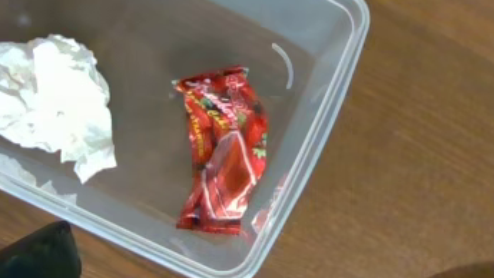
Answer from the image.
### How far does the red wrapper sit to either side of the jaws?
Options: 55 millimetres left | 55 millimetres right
55 millimetres left

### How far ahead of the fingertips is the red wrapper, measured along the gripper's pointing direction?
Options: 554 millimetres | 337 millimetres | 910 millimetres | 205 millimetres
205 millimetres

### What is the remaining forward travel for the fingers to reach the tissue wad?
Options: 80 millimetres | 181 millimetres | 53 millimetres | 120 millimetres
181 millimetres

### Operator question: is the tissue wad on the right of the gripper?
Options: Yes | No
No

